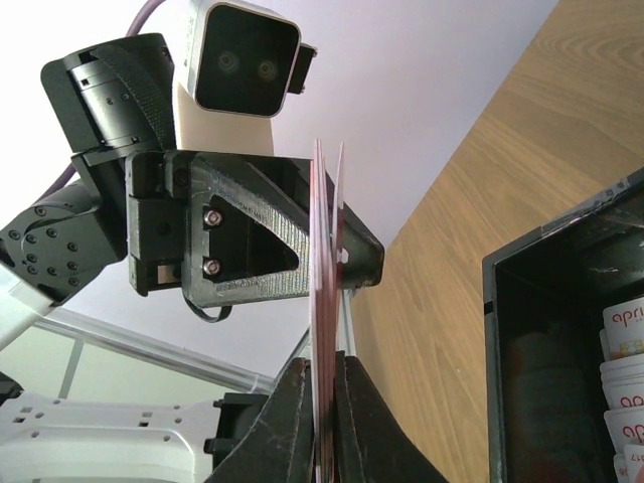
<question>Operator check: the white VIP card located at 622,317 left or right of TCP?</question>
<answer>Right, no doubt.</answer>
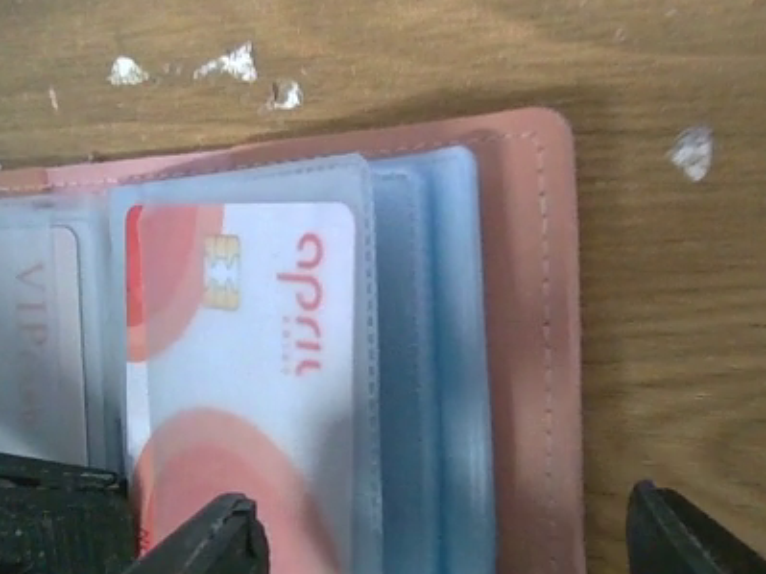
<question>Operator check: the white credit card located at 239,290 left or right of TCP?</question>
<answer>Left, no doubt.</answer>
